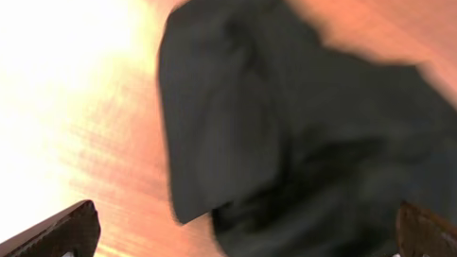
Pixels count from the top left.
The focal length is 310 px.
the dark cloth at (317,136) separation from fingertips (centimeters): 19
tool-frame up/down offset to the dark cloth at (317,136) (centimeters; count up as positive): -7
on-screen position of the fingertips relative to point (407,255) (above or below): above
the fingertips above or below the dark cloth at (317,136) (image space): below
